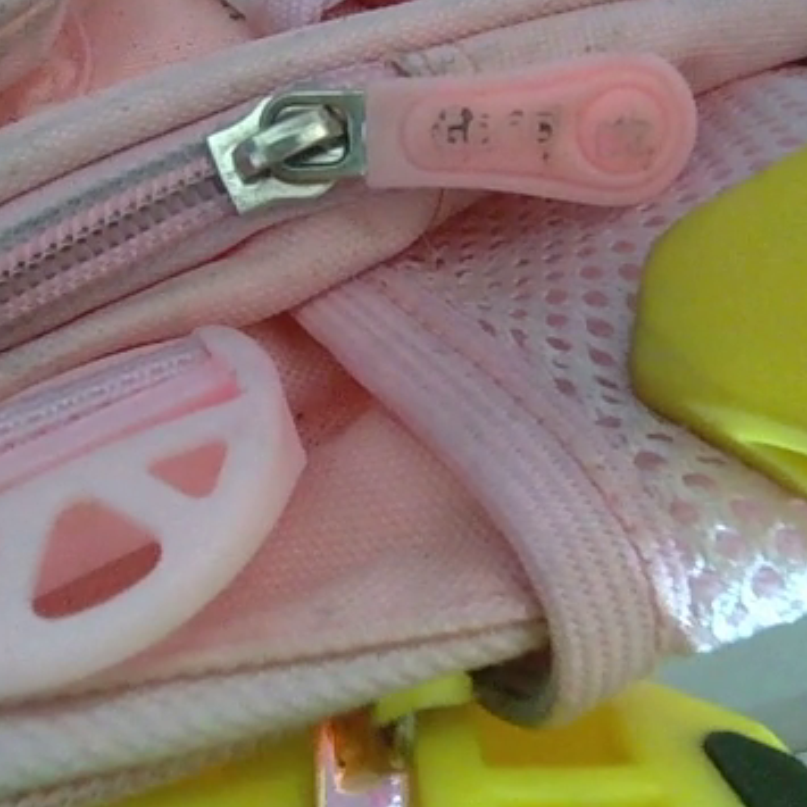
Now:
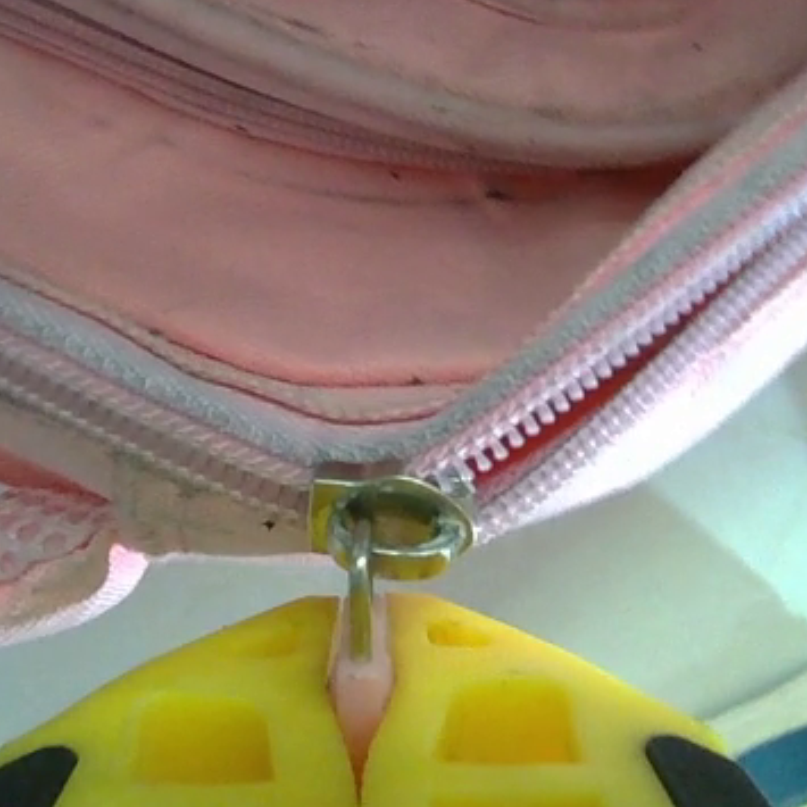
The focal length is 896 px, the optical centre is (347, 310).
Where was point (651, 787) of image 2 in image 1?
on the gripper
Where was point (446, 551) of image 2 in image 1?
moved
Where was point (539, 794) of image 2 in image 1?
on the gripper
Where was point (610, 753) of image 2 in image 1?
on the gripper
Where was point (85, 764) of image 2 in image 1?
on the gripper
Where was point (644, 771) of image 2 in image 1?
on the gripper
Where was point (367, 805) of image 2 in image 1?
on the gripper
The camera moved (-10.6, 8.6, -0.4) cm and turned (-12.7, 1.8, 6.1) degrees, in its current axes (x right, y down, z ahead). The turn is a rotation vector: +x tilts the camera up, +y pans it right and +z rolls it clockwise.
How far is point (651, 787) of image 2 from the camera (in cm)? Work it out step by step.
In image 1: it moves with the camera, so can't triangulate
Depth ≈ 5.8 cm
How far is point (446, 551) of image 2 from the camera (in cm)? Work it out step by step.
In image 1: it moved, so can't triangulate
Depth ≈ 8.7 cm
